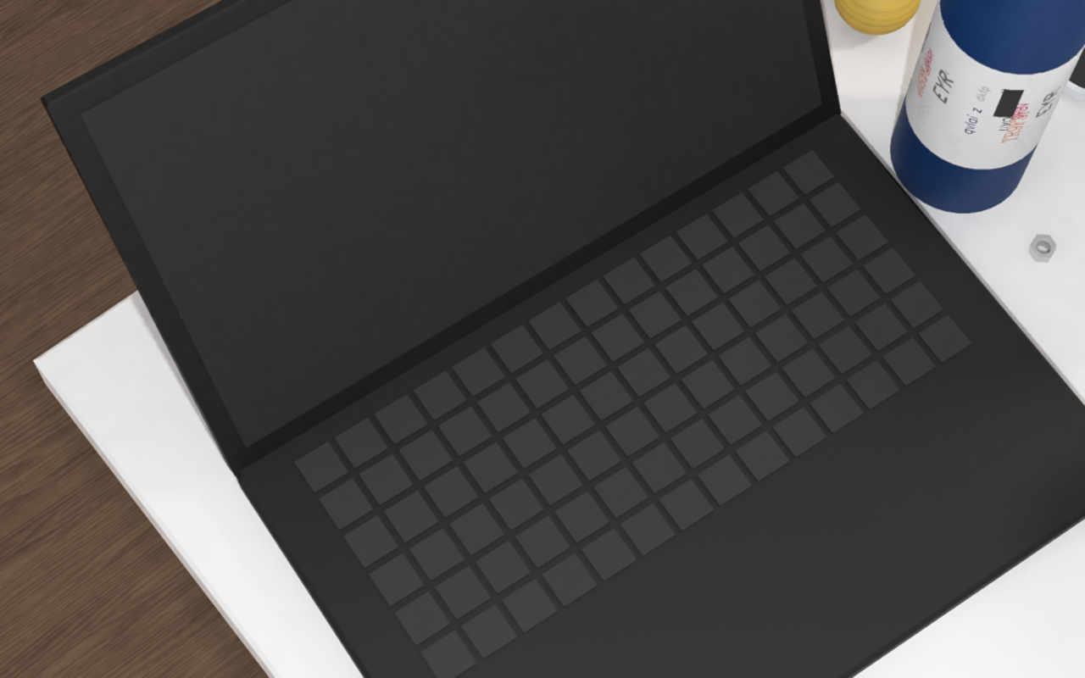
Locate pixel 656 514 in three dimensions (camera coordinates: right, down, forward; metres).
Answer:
(0.046, 0.070, 0.821)

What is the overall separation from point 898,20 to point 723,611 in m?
0.282

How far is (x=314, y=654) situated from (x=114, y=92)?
0.784 ft

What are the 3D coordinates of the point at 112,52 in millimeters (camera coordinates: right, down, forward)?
(-362, -241, 1718)

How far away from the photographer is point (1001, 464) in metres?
0.834

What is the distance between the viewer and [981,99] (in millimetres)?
811

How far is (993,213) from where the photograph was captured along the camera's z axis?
89.5cm

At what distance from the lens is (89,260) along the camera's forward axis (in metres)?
1.638

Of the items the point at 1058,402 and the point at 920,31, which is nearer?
the point at 1058,402

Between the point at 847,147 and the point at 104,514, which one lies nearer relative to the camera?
the point at 847,147

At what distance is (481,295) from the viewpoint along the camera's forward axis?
0.846 metres

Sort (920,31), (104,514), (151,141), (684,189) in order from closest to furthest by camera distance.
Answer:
(151,141), (684,189), (920,31), (104,514)

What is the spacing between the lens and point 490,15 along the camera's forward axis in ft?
2.555

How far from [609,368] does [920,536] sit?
144 millimetres

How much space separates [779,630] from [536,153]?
0.699 feet

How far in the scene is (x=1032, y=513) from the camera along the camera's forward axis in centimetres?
82.5

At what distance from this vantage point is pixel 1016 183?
35.06 inches

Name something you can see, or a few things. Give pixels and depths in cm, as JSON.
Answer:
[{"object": "nut", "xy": [1044, 244], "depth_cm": 88.6}]
